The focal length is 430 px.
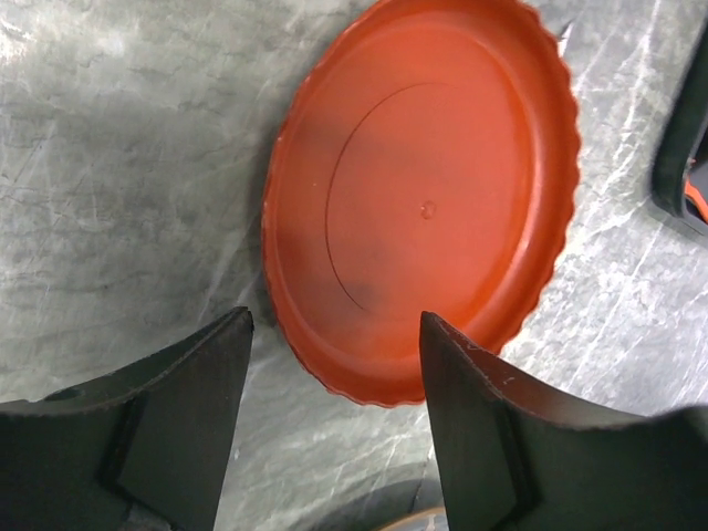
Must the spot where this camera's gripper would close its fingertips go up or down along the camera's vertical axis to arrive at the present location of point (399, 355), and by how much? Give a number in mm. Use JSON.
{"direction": "down", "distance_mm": 24}

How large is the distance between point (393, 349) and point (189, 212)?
11.2cm

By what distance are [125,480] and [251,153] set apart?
104 mm

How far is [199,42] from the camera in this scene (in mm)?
125

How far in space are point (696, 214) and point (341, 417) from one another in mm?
364

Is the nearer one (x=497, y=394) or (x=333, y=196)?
(x=497, y=394)

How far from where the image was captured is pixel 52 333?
125 mm

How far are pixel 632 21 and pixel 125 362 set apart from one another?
30.9 cm

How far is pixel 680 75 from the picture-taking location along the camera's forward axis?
0.296 metres

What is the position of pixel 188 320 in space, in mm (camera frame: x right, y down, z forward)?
(-56, 18, 148)

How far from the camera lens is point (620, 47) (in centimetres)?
24.6

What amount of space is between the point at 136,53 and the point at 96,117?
21mm

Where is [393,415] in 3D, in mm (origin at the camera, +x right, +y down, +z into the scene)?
(21, 76, 224)

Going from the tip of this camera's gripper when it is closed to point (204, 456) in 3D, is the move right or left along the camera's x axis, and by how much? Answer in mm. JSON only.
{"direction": "left", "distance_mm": 30}

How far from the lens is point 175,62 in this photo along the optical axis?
123 mm

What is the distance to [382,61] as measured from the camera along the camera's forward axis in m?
0.158

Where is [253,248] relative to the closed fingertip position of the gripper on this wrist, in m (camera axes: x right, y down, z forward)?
(-0.029, -0.025, 0.005)

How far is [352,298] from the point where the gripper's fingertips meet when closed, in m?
0.035

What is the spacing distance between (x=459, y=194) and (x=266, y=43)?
108 mm

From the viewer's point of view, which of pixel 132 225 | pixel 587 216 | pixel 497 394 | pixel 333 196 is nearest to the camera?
pixel 497 394

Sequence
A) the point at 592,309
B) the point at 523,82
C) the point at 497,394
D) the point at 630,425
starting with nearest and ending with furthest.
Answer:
the point at 630,425 → the point at 497,394 → the point at 523,82 → the point at 592,309

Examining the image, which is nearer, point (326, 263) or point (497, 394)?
point (497, 394)

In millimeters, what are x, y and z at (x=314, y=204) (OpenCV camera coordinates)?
(-14, -24, 161)

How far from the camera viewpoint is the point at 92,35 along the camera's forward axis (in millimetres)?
111

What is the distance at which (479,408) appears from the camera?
0.258 feet

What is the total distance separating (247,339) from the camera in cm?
14.3

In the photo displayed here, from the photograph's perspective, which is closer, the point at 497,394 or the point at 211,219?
the point at 497,394
